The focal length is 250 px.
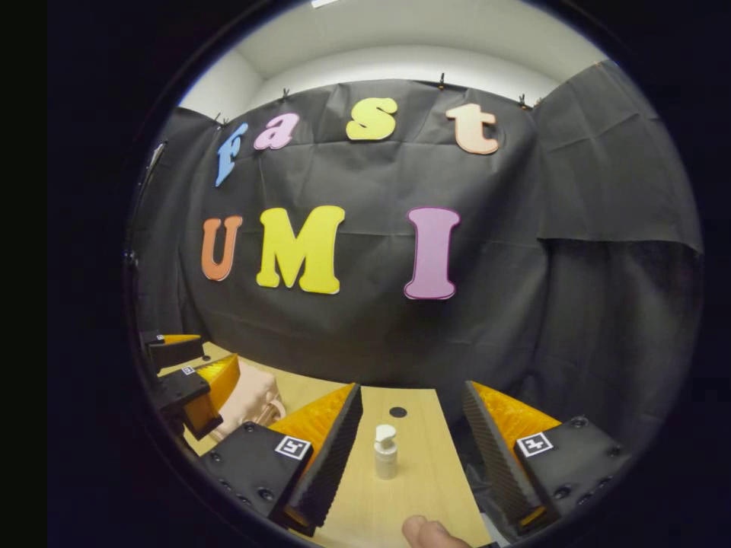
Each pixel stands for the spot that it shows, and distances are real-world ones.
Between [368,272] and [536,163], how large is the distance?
2.553 feet

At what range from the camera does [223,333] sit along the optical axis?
0.92 meters

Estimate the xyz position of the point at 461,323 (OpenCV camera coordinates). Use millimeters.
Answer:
(306, 175, 741)

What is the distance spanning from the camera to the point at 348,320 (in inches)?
30.48

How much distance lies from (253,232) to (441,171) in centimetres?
69.9

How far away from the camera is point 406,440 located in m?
0.52

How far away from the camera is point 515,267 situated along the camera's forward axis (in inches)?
28.35

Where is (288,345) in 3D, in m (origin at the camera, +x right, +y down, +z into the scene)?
(-0.284, 0.282, 0.839)

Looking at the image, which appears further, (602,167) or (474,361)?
(474,361)

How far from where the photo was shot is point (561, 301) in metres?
0.64

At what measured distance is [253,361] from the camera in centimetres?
89.8

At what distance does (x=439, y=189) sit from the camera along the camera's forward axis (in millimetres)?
725

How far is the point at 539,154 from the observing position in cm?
69.1

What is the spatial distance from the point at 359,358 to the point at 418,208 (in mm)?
584

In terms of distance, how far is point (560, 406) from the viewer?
1.742ft

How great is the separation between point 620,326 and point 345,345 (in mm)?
857

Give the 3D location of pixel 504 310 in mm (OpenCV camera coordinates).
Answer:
(455, 129, 724)

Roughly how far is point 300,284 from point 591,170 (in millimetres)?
1029

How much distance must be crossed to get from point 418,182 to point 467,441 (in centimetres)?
114.2

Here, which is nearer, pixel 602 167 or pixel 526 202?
pixel 602 167
